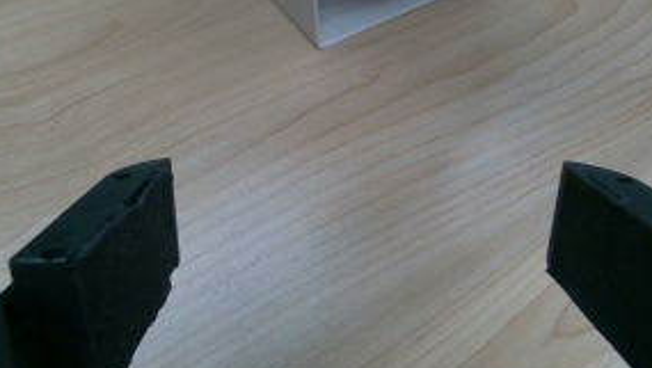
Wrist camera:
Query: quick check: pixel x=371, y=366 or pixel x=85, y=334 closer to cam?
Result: pixel x=85, y=334
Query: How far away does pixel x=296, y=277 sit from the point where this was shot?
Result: 17.6 cm
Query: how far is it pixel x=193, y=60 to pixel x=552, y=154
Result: 16.6 cm
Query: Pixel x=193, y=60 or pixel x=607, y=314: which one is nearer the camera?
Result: pixel x=607, y=314
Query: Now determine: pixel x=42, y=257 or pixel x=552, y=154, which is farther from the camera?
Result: pixel x=552, y=154
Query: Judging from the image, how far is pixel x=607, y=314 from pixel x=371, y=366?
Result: 9.2 cm
